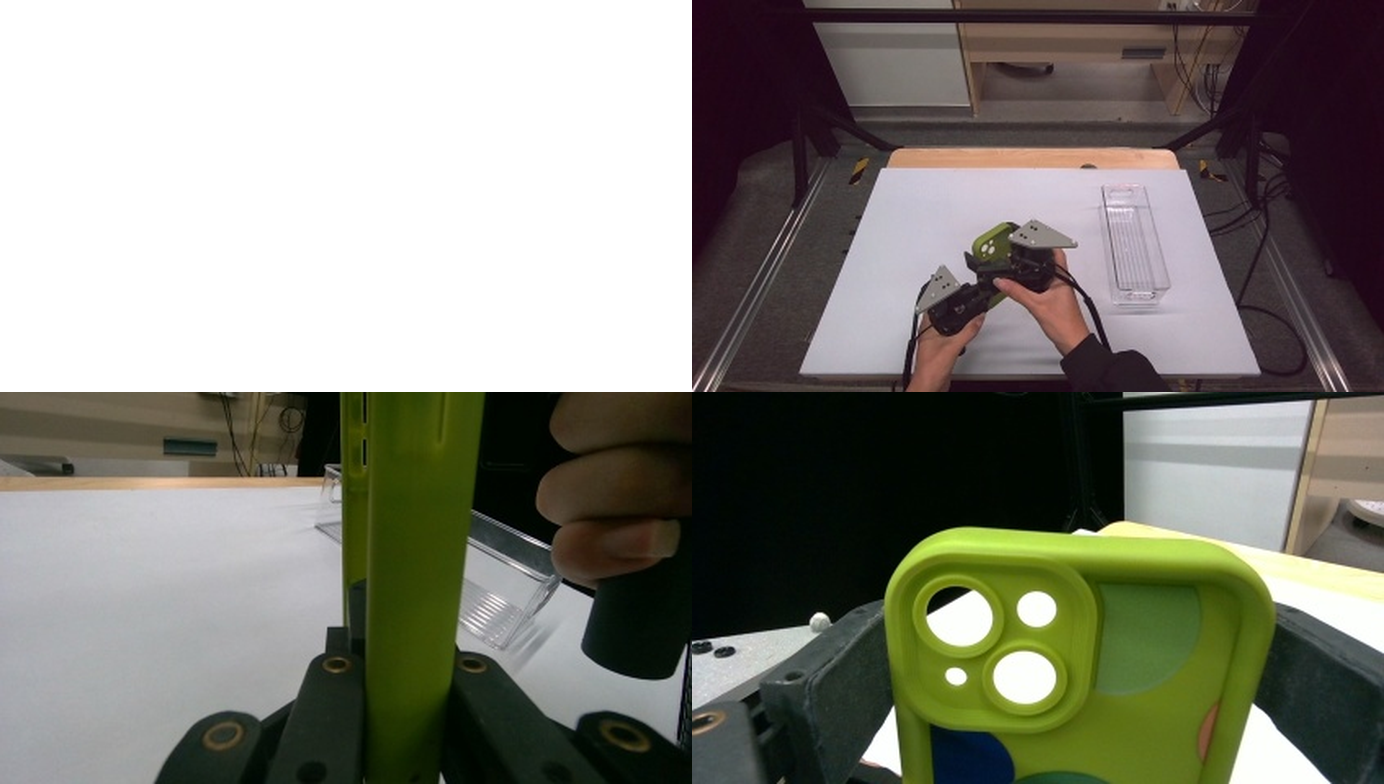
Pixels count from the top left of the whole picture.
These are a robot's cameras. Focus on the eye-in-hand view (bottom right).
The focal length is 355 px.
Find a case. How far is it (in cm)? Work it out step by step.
Location: (1076, 669)
Endpoints: (889, 655), (1267, 655)
Size in the image = 1267 - 889 = 378 px
Physical size ≈ 7.8 cm
Distance = focal length * physical size / size in the image = 355 * 7.8 / 378 = 7.3 cm
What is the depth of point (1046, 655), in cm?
7.1
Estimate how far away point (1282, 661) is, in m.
0.077
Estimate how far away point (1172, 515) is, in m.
1.617
